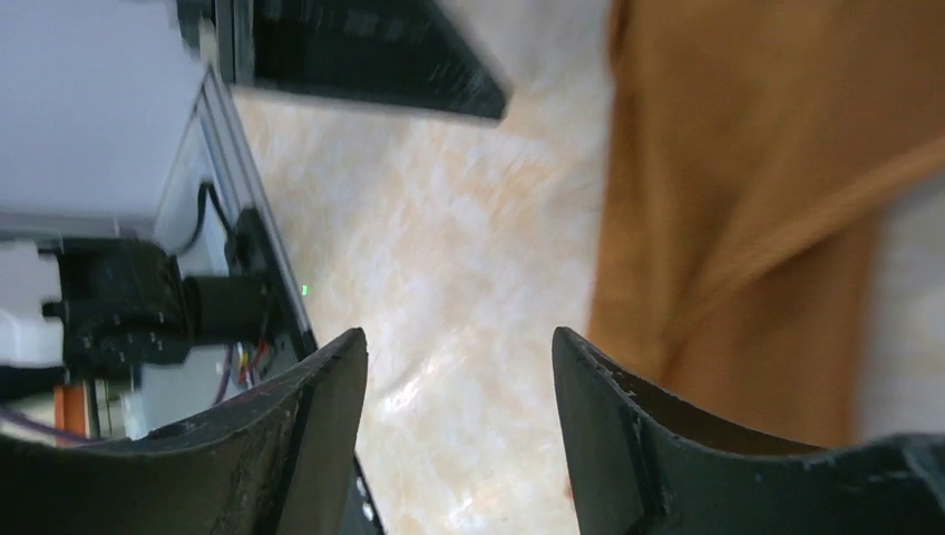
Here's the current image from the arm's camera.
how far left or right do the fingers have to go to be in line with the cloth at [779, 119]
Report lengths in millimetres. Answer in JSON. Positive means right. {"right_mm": 107}
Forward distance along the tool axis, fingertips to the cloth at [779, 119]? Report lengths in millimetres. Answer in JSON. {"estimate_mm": 62}
